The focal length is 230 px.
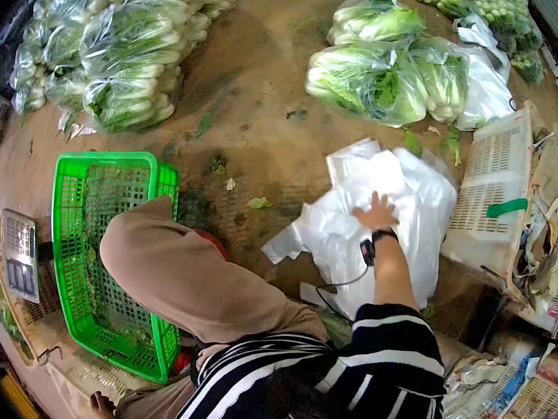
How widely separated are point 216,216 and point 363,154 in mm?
476

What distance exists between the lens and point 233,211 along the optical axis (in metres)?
0.649

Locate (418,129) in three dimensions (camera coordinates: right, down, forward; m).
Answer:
(0.498, -0.293, 0.664)

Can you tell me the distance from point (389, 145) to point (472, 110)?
47.5 cm

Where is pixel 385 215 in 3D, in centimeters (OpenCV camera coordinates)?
(31.4, 2.0, 61.6)

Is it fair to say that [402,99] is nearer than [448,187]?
Yes

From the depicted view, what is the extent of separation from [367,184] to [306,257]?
0.937 ft

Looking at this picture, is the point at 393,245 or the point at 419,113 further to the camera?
the point at 419,113

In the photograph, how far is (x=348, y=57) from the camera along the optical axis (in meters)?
0.473

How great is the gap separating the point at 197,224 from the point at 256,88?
46.5 cm

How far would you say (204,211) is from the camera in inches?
25.50

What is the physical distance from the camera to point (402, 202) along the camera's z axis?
624 mm

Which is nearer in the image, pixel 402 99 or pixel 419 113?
pixel 402 99

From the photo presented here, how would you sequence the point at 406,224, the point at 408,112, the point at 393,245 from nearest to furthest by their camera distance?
the point at 393,245
the point at 408,112
the point at 406,224

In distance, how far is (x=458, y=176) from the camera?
0.683m

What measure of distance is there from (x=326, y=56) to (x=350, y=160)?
1.047 feet

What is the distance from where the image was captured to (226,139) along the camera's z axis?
0.644m

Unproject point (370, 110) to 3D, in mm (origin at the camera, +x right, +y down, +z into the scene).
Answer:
(219, -243, 480)

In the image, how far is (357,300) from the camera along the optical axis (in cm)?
58.4

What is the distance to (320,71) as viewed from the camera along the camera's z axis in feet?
1.732

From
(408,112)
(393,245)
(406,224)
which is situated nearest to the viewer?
(393,245)

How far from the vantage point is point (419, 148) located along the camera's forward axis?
66.2cm

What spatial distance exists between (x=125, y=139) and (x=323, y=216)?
0.723 metres
